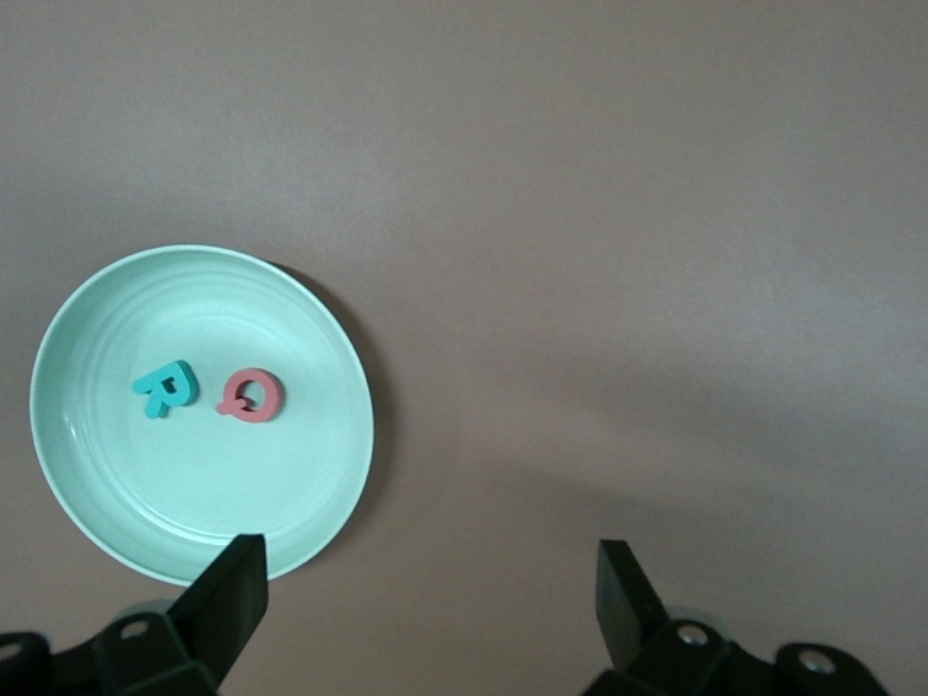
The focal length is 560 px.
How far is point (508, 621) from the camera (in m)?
0.35
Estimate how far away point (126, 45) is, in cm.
31.8
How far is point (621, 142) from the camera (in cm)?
31.4
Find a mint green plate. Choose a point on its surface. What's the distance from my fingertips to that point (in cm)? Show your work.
Where the fingertips would meet: at (433, 566), depth ≈ 16.4 cm
Mint green plate: at (160, 489), depth ≈ 34.5 cm
Forward = object depth − fingertip depth = 34.5 − 16.4 = 18.1 cm
Right of the fingertips ≈ -18.0 cm
Down from the fingertips ≈ 2.1 cm
Straight-line distance = √(forward² + right² + down²) = √(18.1² + (-18.0)² + 2.1²) = 25.6 cm
